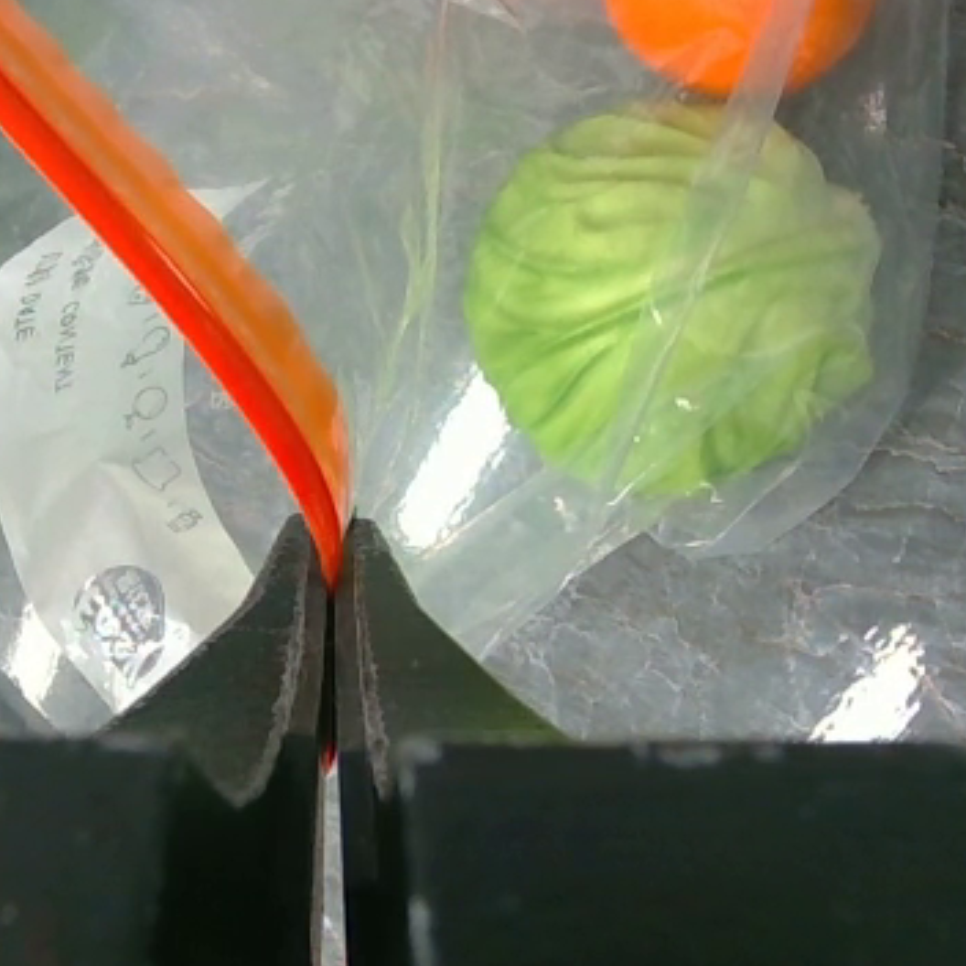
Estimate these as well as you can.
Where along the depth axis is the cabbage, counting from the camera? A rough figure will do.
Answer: about 24 centimeters
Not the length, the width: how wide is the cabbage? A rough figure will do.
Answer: about 9 centimeters
